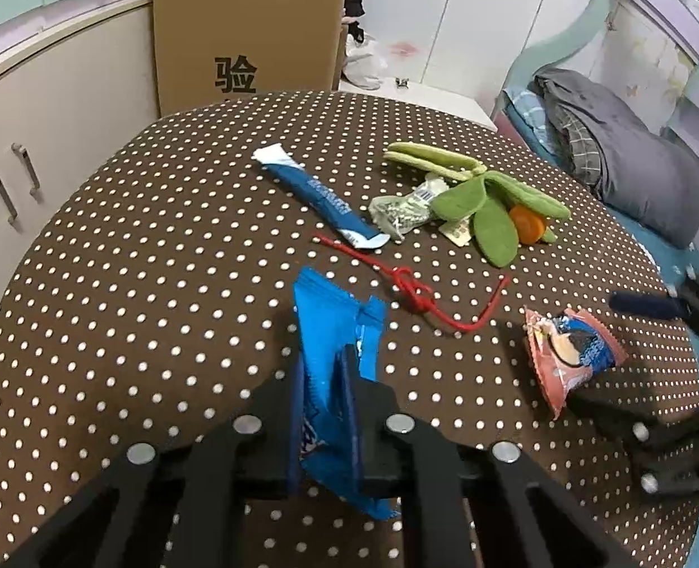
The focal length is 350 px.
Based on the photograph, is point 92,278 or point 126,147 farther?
point 126,147

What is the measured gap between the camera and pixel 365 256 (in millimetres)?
191

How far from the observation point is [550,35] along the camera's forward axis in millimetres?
1039

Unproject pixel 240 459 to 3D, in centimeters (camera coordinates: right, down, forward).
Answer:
(-2.2, 3.7, 6.3)

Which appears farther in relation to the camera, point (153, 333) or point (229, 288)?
point (229, 288)

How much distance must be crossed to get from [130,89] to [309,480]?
2.808ft

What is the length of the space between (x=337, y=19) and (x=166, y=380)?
0.776 metres

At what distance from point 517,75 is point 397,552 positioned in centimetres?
169.6

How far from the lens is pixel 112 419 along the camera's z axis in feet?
0.366

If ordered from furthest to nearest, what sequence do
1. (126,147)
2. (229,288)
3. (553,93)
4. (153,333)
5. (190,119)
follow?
(553,93)
(190,119)
(126,147)
(229,288)
(153,333)

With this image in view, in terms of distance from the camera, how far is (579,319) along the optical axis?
0.548 feet

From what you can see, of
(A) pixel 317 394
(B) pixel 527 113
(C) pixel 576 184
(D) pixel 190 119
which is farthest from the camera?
(B) pixel 527 113

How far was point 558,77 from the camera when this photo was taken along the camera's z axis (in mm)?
1089

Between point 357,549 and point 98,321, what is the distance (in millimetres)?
155

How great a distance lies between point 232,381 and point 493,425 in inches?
4.84

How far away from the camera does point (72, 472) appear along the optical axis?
3.59 inches

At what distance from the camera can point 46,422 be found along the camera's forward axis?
9.8 centimetres

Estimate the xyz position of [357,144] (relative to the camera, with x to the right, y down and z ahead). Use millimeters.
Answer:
(8, -115, 269)

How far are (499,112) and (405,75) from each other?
471 millimetres

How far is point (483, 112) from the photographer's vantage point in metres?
1.264

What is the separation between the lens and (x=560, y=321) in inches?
6.48

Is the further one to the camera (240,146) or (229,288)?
(240,146)

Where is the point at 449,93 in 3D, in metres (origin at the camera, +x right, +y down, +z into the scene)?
(0.469, -0.845, 1.331)
